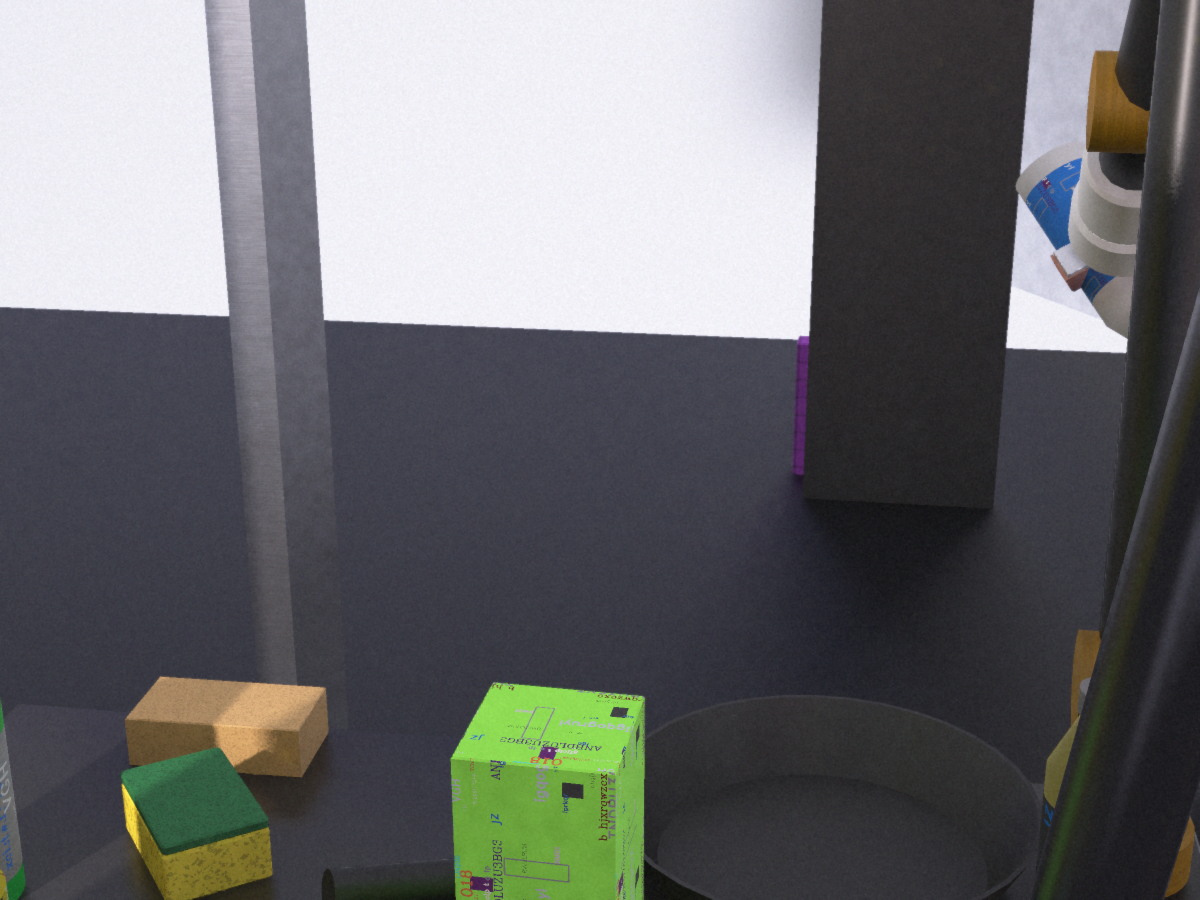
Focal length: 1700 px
- the pan at (803,810)–the box at (230,724) distance: 14.0 inches.
- camera-to-sponge at (196,825) distance: 36.8 inches.
- measured distance the sponge at (196,825) to pixel (592,408): 149.0 inches.
